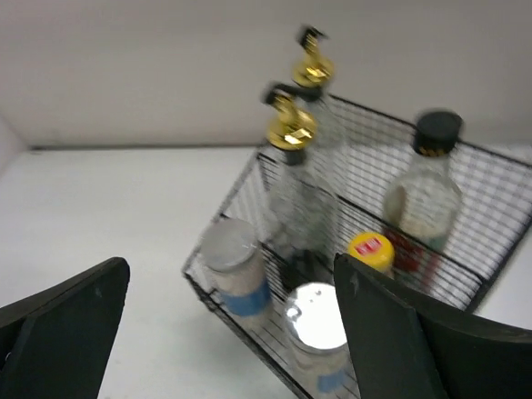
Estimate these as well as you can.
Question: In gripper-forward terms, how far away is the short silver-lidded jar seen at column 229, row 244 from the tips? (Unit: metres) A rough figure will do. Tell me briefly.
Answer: About 0.11 metres along the axis.

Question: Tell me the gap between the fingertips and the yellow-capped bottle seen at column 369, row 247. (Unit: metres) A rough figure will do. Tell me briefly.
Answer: Close to 0.15 metres.

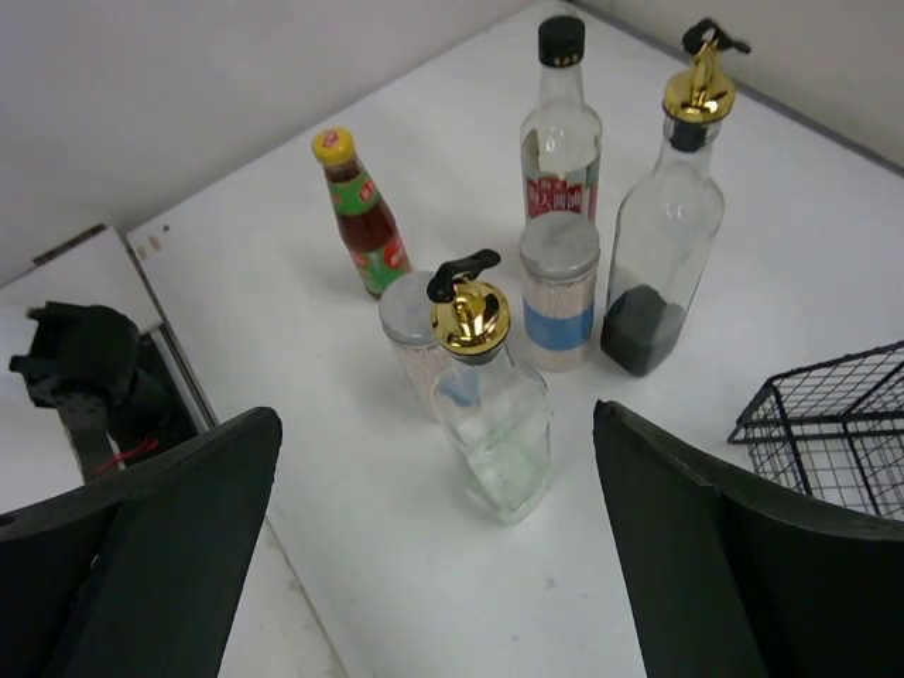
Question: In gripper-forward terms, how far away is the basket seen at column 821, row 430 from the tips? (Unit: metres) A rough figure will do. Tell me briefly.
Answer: About 0.15 metres along the axis.

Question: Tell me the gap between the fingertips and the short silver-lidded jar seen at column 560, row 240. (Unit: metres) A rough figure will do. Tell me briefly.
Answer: Close to 0.28 metres.

